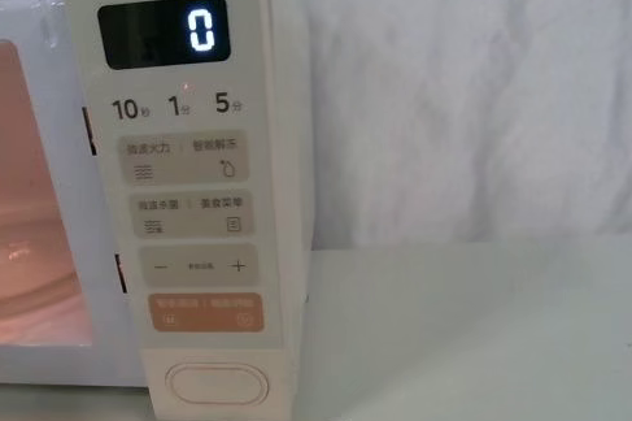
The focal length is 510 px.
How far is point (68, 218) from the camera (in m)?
0.249
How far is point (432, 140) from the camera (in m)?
0.547
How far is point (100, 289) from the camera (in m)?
0.278
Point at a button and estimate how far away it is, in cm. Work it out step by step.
Location: (199, 382)
Edge pixels: (168, 383), (267, 383)
Apparent size = 267 - 168 = 99 px
True size ≈ 5.6 cm
Distance from the camera = focal length · true size / apparent size = 510 · 5.6 / 99 = 28.8 cm
